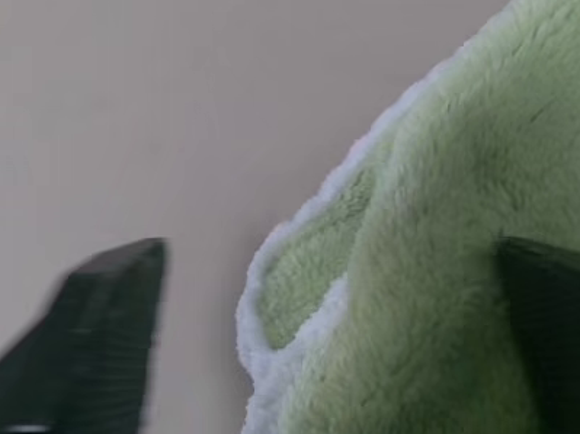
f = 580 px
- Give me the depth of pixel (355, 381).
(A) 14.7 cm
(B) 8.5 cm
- B
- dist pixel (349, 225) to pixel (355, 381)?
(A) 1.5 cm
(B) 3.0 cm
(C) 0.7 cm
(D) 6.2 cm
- B
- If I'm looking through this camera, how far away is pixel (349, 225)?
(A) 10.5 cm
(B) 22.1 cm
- A
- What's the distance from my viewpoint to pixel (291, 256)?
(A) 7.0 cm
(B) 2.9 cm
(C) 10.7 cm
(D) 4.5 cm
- C
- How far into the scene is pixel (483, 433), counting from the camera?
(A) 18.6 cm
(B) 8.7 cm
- B
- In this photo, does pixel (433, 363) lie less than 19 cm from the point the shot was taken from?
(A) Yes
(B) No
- A
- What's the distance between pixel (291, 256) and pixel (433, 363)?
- 3.3 cm.
